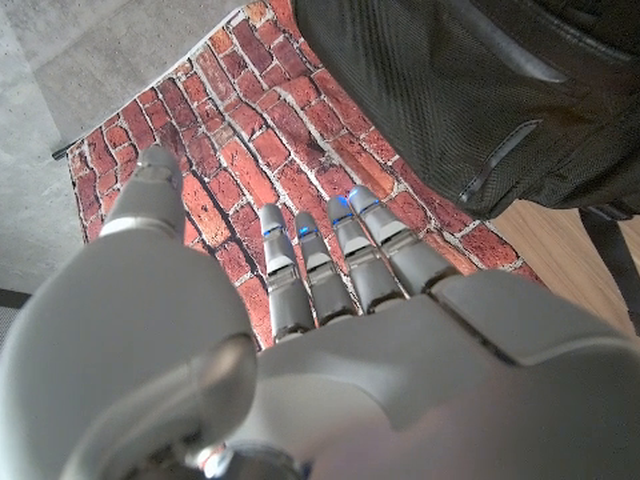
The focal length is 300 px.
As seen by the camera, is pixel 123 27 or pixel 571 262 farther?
pixel 123 27

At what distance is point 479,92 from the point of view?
0.229 m

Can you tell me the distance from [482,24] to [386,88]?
0.096m

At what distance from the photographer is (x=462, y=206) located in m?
0.267

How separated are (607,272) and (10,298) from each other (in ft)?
5.966

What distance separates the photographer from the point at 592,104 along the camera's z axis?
185 mm

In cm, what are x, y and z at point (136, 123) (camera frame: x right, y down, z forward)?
(-55.8, -32.4, 86.6)

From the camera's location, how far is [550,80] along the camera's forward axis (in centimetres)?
18.6

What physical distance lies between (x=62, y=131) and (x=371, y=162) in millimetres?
929

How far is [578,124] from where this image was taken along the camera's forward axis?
0.651ft

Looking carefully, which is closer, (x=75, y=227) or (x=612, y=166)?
(x=612, y=166)

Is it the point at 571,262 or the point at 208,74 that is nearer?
the point at 571,262

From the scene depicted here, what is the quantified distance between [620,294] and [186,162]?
824mm

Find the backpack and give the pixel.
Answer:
[518, 94]

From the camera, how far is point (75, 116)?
33.27 inches

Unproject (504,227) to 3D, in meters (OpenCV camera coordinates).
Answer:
(0.316, -0.019, 0.542)

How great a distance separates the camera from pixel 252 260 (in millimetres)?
631

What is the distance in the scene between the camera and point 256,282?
616 mm
